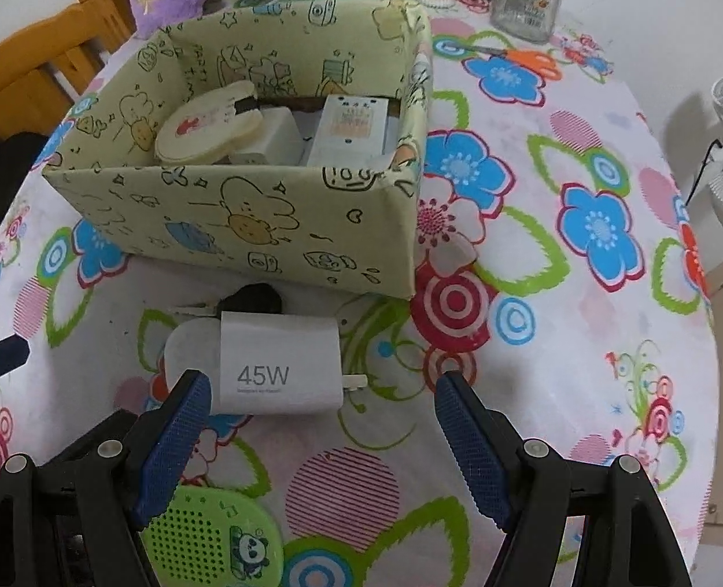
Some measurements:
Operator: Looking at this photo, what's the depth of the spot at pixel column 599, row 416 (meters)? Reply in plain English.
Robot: The distance from the camera to the spot at pixel column 599, row 416 is 0.167 meters.
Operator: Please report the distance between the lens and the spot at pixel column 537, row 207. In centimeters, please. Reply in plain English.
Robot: The distance between the lens and the spot at pixel column 537, row 207 is 21.8 centimeters.
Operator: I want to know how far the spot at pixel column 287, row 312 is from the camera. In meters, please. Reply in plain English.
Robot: In this image, the depth of the spot at pixel column 287, row 312 is roughly 0.198 meters.
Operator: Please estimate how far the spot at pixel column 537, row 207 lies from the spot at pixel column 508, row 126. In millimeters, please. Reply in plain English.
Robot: Between the spot at pixel column 537, row 207 and the spot at pixel column 508, row 126, the distance is 79 millimeters.
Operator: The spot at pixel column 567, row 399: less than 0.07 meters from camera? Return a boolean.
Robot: false
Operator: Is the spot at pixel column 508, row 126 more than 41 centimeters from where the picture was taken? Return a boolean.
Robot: false
